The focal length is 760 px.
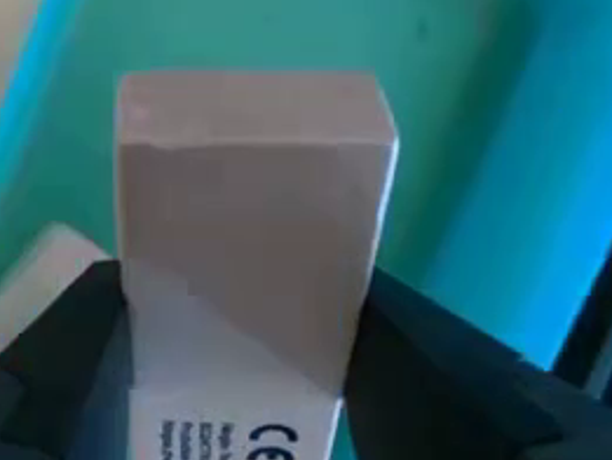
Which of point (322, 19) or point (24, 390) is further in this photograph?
point (322, 19)

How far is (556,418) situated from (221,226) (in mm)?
38

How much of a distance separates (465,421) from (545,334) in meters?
0.130

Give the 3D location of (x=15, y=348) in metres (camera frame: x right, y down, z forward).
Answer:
(-0.031, 0.013, 0.079)

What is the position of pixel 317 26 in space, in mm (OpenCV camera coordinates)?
(3, -55, 210)

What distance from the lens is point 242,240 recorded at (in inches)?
3.49

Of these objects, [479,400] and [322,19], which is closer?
[479,400]

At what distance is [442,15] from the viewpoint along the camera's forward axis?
8.59 inches

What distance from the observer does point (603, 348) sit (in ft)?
0.766

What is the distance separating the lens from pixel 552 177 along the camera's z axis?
0.656 ft

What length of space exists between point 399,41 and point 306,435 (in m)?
0.138

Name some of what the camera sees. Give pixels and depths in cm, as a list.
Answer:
- wood block (247, 205): 8.6 cm

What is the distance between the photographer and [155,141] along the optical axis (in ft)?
0.264

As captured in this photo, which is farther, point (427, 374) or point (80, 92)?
point (80, 92)

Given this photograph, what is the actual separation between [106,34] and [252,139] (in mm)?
125

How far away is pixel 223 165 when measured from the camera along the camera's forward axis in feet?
0.273

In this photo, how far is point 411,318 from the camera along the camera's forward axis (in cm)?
9.2

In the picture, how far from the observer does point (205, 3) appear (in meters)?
0.198
